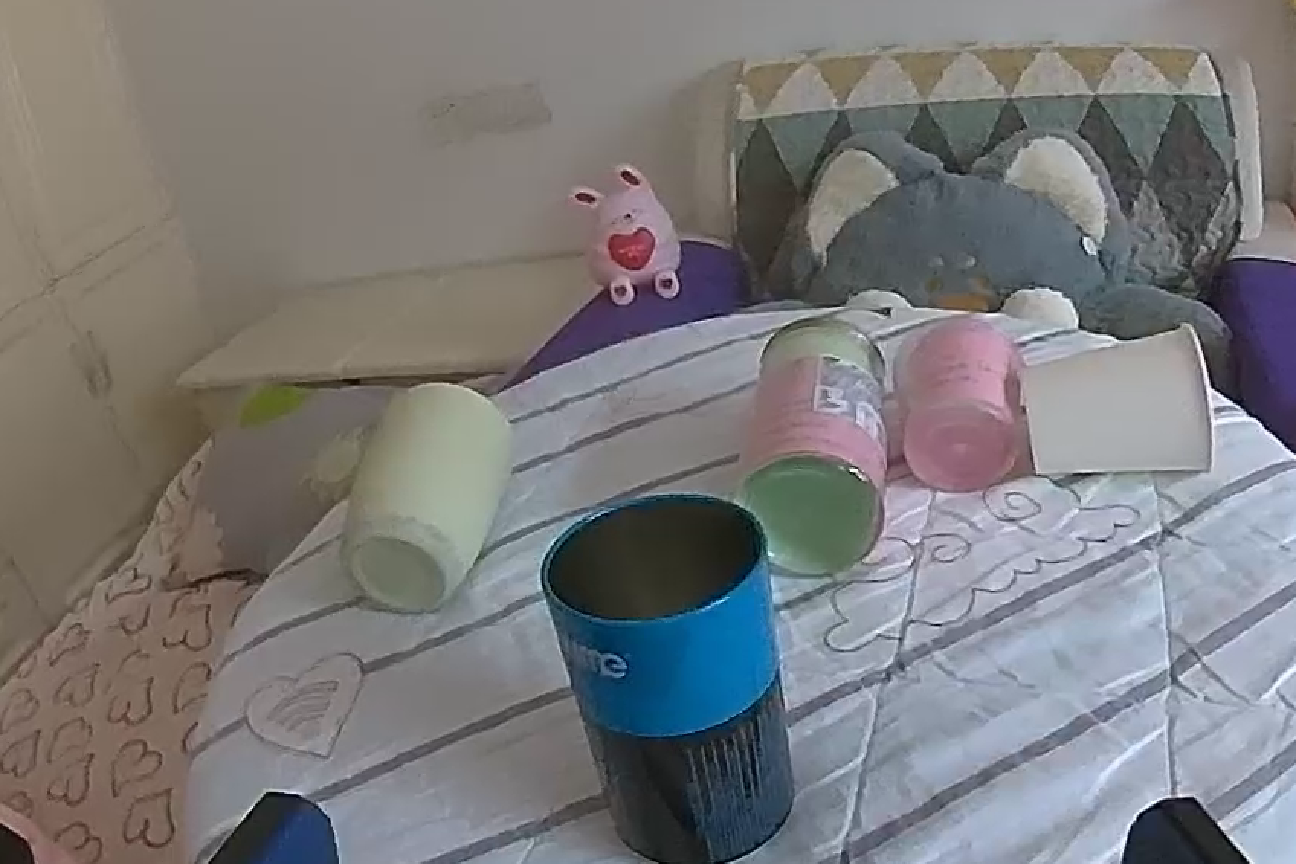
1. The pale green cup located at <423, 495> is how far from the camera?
roughly 43.3 cm
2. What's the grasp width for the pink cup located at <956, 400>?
roughly 5.7 cm
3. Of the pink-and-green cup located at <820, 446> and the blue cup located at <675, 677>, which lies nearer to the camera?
the blue cup
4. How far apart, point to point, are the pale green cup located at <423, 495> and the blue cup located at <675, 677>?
roughly 22.6 cm
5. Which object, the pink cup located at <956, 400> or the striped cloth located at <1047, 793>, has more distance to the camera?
the pink cup
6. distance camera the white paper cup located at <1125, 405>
roughly 40.9 cm
